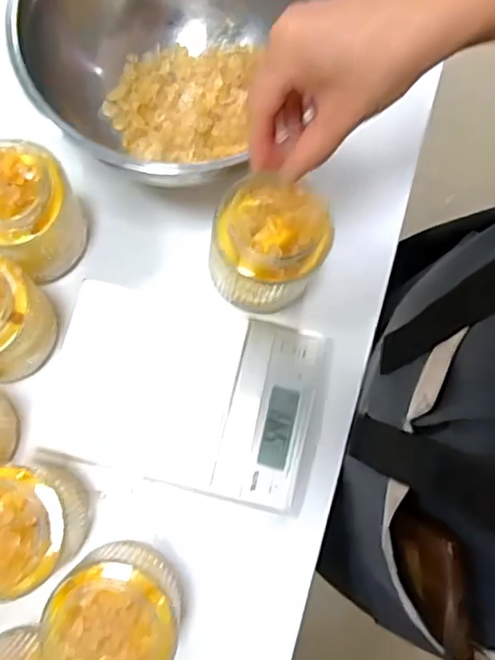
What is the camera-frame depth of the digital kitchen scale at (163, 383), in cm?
46.8
